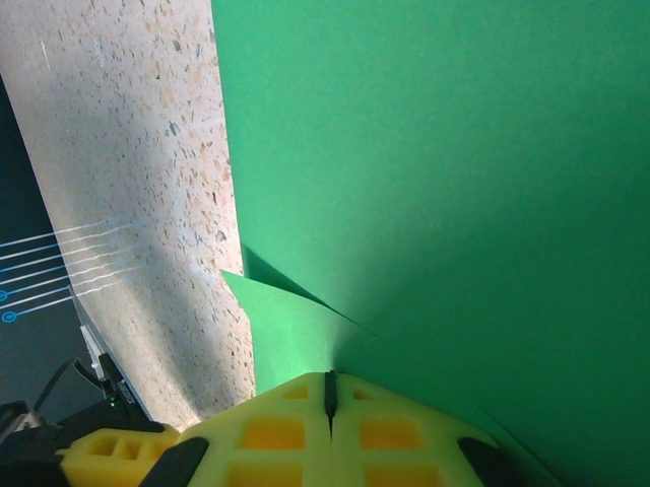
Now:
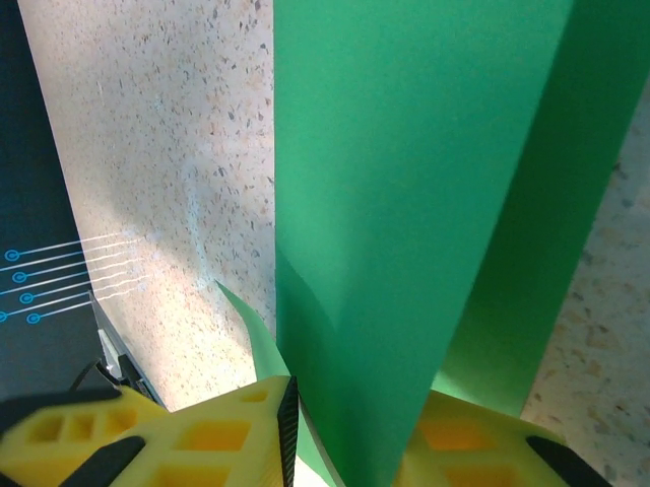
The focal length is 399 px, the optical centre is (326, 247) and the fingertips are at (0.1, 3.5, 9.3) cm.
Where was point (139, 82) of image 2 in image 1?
[77, 28]
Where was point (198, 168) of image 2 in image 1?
[148, 130]
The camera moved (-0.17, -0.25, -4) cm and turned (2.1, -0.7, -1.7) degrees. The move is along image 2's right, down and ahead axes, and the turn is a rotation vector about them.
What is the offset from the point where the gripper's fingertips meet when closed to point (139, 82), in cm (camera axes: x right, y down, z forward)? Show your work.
Same point in image 1: (77, 28)
Lens distortion: small
Without the rotation = (77, 28) rotated by (-2.1, 0.7, 1.7) degrees = (95, 41)
Parallax in x = 95 - 139 = -44 px
Pixels from centre = 95 - 326 = -231 px
Depth = (focal length * move right - pixels from centre * move ahead) / parallax = (399 * (-0.17) - (-231) * (-4)) / (-44) = (-67.83 - 924) / (-44) = -991.83 / (-44) = 22.5 cm
Right of the camera: about -10.7 cm
Down from the camera: about -9.4 cm
From the fingertips = (right, down, depth) - fingertips = (-10.7, -9.4, 22.5) - (0.1, 3.5, 9.3) = (-10.8, -12.9, 13.2) cm
Between the fingers? no
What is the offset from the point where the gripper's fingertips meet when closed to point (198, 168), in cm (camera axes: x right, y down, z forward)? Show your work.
Same point in image 1: (148, 130)
Lens distortion: small
Without the rotation = (148, 130) rotated by (-2.1, 0.7, 1.7) degrees = (159, 141)
Parallax in x = 159 - 198 = -39 px
Pixels from centre = 159 - 326 = -167 px
Depth = (focal length * move right - pixels from centre * move ahead) / parallax = (399 * (-0.17) - (-167) * (-4)) / (-39) = (-67.83 - 668) / (-39) = -735.83 / (-39) = 18.9 cm
Right of the camera = (x - centre x) * depth / focal length = (198 - 326) * 18.9 / 399 = -6.1 cm
Down from the camera = (y - centre y) * depth / focal length = (168 - 247) * 18.9 / 399 = -3.7 cm
From the fingertips = (right, down, depth) - fingertips = (-6.1, -3.7, 18.9) - (0.1, 3.5, 9.3) = (-6.2, -7.2, 9.6) cm
Between the fingers? no
